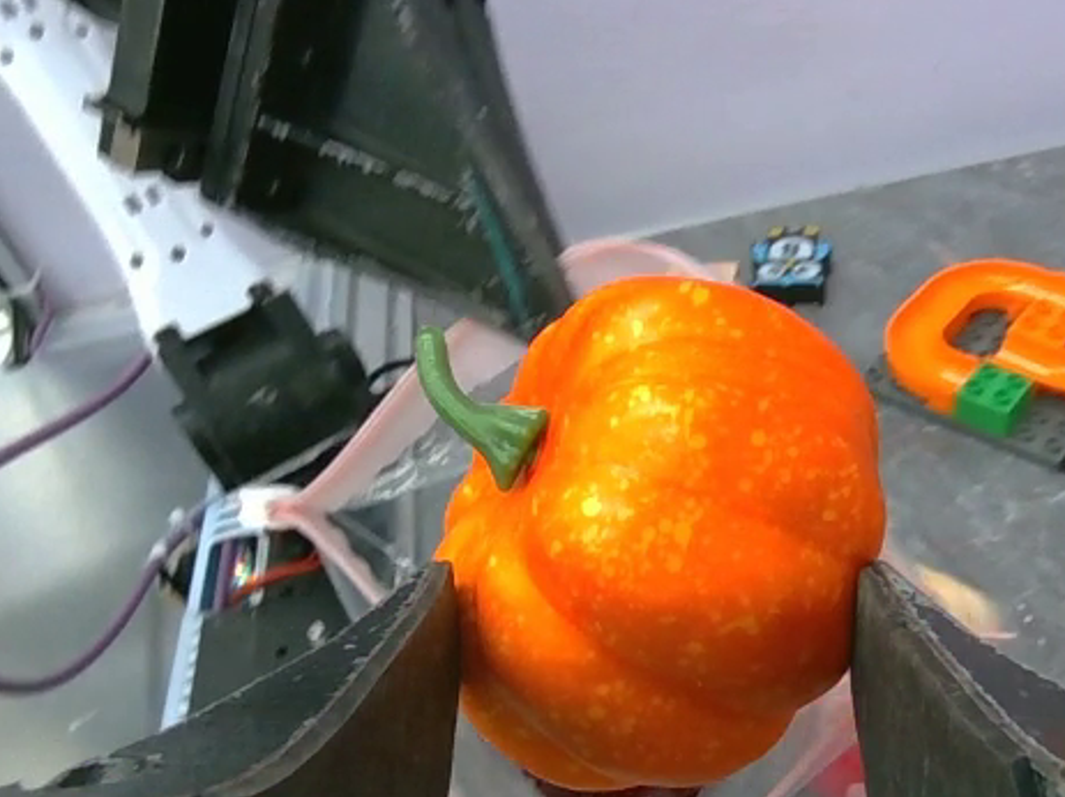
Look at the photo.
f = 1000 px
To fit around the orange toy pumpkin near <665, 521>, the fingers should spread 65 millimetres.
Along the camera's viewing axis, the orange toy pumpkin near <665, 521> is 128 millimetres out.
